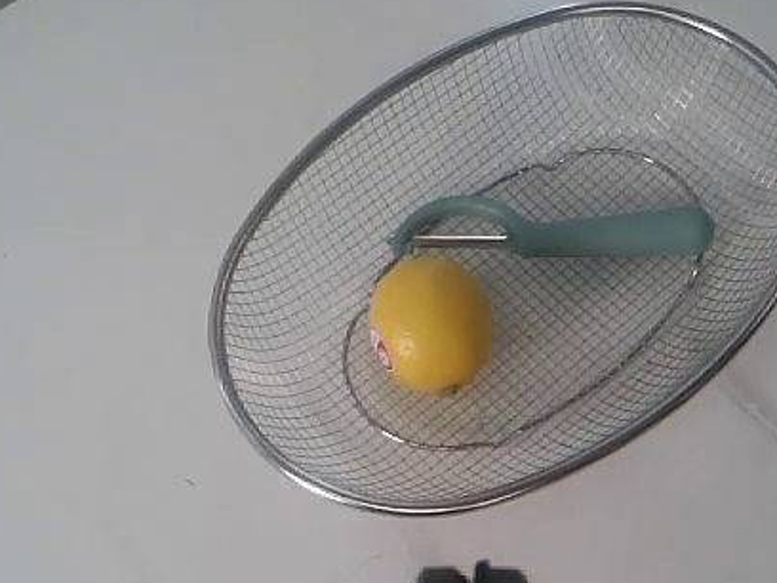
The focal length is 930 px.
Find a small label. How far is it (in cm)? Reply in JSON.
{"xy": [378, 341], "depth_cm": 43.5}
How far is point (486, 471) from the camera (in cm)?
44.8
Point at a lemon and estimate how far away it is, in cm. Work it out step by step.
Position in the image: (433, 324)
Endpoints: (431, 258), (431, 391)
Span in the image = 391 - 258 = 133 px
Real span: about 6.2 cm
Depth = focal length * real span / span in the image = 930 * 6.2 / 133 = 43.4 cm
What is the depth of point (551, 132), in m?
0.507
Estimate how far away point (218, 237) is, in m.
0.522
